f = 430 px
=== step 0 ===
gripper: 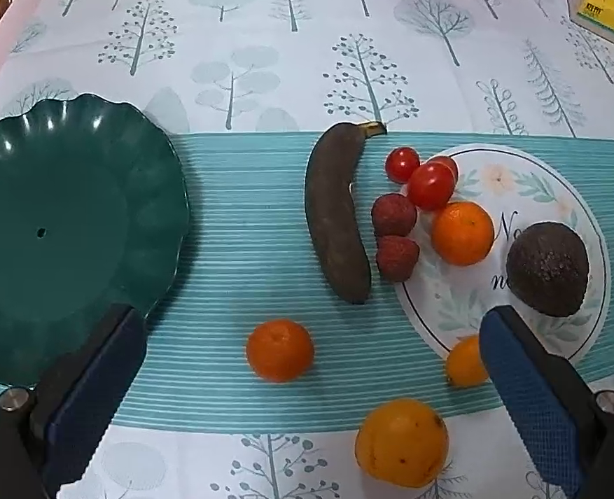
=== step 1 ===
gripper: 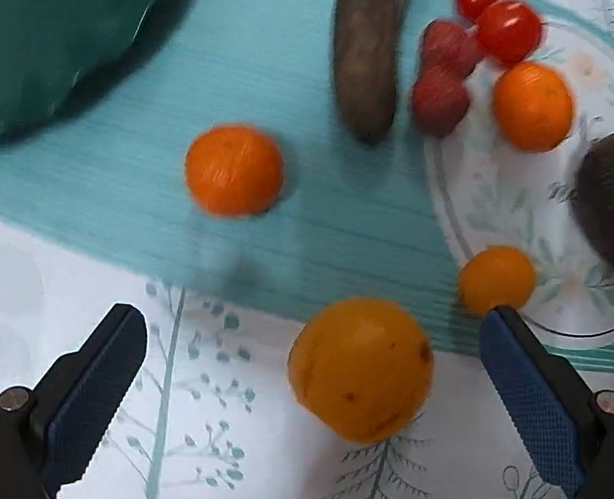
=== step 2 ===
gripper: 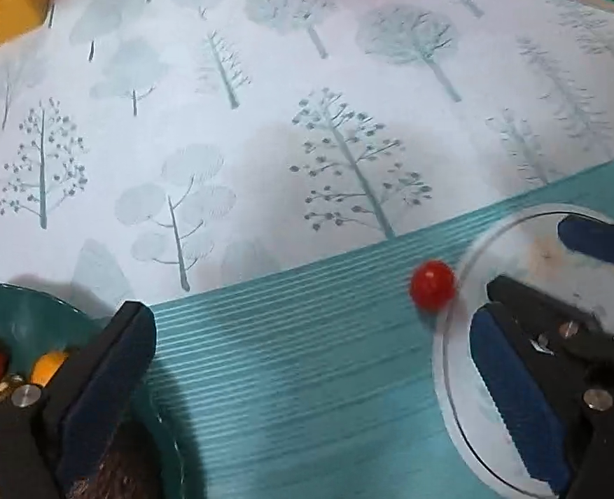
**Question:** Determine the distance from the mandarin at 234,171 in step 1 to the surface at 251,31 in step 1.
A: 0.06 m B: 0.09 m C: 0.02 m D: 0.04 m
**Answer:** B

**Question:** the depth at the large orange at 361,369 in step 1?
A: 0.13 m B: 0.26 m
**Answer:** A

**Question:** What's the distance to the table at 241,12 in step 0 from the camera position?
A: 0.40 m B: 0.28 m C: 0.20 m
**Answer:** A

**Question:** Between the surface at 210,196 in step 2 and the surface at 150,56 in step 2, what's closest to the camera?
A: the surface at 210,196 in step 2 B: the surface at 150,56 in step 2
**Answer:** A

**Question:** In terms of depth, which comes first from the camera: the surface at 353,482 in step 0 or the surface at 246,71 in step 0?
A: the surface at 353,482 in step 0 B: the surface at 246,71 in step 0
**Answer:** A

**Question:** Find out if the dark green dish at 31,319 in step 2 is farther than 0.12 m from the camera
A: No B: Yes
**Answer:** B

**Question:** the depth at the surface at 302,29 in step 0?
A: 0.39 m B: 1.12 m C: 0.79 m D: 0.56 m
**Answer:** A

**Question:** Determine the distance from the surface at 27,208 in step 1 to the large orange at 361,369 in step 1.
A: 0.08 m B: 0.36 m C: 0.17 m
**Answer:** C

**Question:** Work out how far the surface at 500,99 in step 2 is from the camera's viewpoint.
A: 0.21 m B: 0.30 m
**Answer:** B

